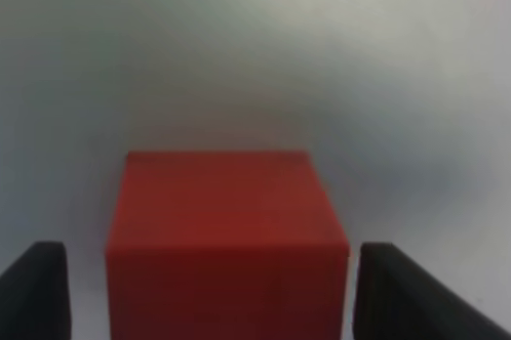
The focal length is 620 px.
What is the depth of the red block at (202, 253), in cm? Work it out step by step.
Physical size: about 4.0 cm
Edge pixels: (107, 253), (349, 253)
Size in pixels = 349 - 107 = 242 px
Depth = focal length * physical size / size in pixels = 620 * 4.0 / 242 = 10.2 cm
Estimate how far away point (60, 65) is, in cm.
12.8
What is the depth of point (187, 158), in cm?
13.4
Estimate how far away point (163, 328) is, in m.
0.11
